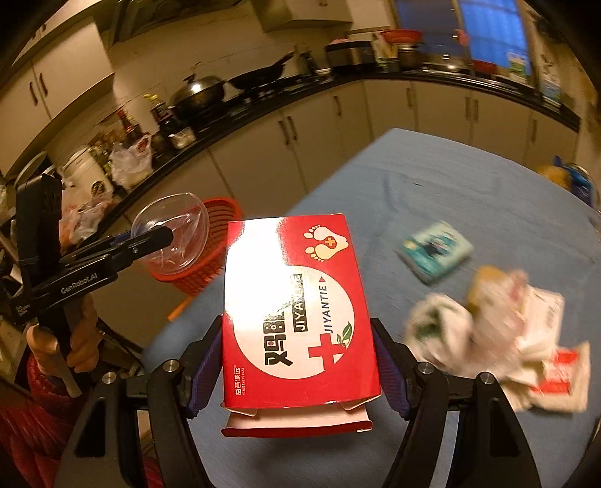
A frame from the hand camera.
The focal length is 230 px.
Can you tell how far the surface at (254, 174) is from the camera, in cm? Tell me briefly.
Looking through the camera, the surface at (254, 174) is about 95.7 cm away.
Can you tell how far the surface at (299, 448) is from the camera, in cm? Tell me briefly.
Looking through the camera, the surface at (299, 448) is about 14.8 cm away.
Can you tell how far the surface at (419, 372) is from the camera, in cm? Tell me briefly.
Looking through the camera, the surface at (419, 372) is about 7.0 cm away.
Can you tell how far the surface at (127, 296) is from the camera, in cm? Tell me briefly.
Looking through the camera, the surface at (127, 296) is about 73.6 cm away.
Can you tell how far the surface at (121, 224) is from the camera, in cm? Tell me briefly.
Looking through the camera, the surface at (121, 224) is about 63.1 cm away.
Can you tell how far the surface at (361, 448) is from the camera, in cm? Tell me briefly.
Looking through the camera, the surface at (361, 448) is about 13.5 cm away.
